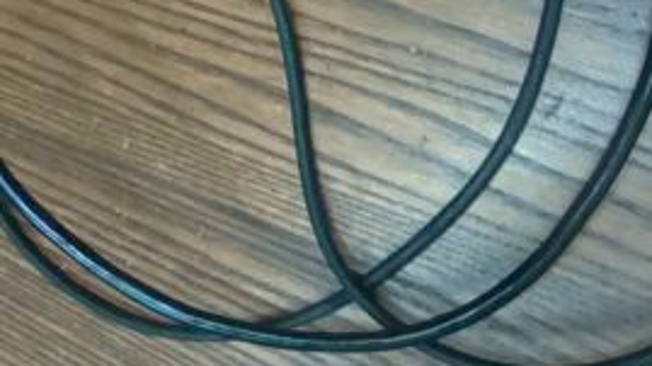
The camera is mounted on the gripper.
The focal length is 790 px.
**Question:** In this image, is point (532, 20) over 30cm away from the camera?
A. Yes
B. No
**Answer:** B.

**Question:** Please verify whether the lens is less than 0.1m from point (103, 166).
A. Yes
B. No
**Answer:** B.

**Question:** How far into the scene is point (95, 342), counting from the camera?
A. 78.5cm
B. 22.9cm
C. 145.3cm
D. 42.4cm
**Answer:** B.

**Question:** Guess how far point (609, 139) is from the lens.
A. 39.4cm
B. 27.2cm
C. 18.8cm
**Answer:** C.

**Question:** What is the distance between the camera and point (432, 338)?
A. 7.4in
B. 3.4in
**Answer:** A.

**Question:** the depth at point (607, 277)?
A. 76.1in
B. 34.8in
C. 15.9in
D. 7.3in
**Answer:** D.

